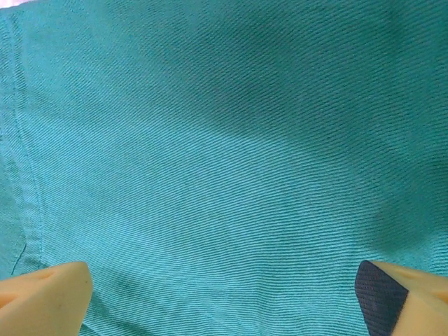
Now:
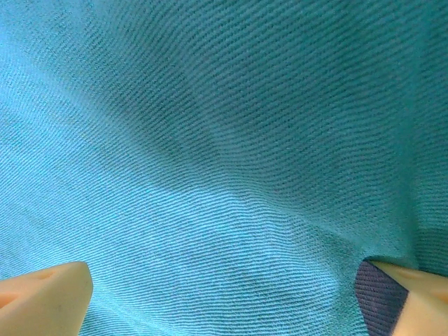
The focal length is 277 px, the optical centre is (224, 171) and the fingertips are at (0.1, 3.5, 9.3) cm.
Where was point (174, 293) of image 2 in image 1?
[226, 248]
